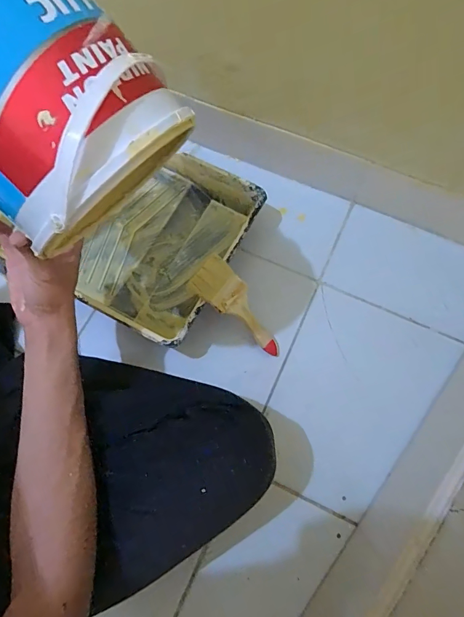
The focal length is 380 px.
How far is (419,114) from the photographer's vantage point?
505mm

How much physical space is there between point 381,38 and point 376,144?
12.9cm

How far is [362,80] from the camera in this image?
50.7cm

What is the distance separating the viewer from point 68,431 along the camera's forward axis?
0.372 meters

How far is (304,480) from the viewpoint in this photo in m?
0.513

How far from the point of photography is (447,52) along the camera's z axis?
45.2 cm

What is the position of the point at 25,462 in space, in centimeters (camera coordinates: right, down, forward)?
(-19.1, 14.3, 35.9)

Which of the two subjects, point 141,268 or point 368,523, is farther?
point 141,268

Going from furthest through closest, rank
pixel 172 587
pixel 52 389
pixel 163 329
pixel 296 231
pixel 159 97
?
pixel 296 231 > pixel 163 329 > pixel 172 587 > pixel 52 389 > pixel 159 97

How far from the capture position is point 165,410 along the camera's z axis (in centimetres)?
43.6

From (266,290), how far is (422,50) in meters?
0.373

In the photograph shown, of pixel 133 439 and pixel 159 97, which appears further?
pixel 133 439

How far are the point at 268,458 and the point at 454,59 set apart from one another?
0.514 metres

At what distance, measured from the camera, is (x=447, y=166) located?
52.0cm

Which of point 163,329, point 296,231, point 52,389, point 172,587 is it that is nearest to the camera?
point 52,389

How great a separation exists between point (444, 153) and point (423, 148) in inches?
1.08

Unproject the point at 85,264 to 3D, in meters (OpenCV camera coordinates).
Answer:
(-0.223, -0.067, 0.587)

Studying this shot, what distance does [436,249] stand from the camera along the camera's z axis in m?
0.626

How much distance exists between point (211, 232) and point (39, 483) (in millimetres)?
426

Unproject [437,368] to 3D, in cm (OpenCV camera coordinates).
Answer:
(30.2, 8.8, 56.3)

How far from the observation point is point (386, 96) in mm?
509

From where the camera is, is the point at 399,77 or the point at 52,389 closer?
the point at 52,389
